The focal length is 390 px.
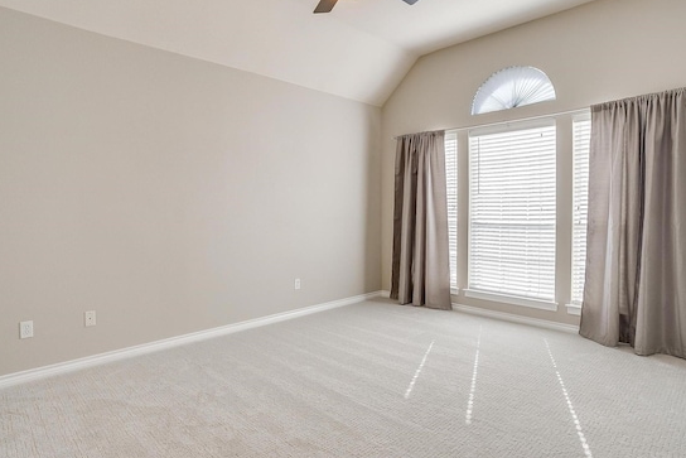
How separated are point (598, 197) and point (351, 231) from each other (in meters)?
2.70

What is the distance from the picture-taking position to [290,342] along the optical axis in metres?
3.59

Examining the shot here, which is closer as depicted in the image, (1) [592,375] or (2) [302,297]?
(1) [592,375]

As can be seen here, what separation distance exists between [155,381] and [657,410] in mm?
3209

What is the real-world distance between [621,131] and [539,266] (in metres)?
1.47

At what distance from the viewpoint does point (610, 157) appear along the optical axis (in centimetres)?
358

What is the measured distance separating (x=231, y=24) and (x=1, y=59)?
1743mm

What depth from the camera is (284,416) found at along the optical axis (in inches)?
90.3

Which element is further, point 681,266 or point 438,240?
point 438,240

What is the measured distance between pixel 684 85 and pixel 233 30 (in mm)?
3862

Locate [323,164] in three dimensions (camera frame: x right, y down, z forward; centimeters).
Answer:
(-25, -79, 477)

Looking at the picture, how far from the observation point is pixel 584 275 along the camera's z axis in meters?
3.80

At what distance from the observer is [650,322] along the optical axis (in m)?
3.34

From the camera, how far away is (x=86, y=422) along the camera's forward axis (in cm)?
220

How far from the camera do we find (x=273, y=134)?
4211 mm

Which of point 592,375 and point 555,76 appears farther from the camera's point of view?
point 555,76

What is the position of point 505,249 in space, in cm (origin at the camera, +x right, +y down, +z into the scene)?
(180, 22, 443)

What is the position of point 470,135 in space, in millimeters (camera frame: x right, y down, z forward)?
(1494, -1098, 4625)

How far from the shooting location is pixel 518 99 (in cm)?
427

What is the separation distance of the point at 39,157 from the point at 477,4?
3917 millimetres

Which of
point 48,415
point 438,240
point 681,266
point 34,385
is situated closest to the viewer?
point 48,415

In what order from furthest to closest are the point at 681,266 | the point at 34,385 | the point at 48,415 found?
the point at 681,266, the point at 34,385, the point at 48,415

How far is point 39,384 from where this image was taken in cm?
268
